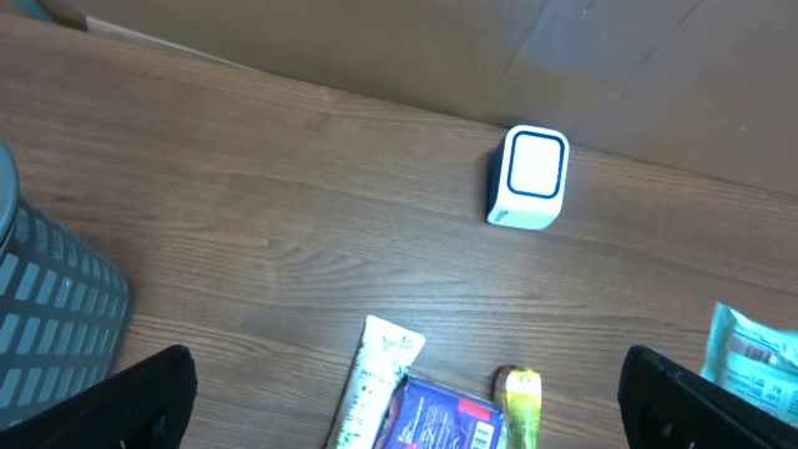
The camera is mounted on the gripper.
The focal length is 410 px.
Query: Right or left: which way to slide the gripper toward the grey basket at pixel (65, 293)?
Result: Left.
Query: Robot, how far forward along the tool axis is the grey basket from your fingertips in centimetres?
Result: About 20.3 cm.
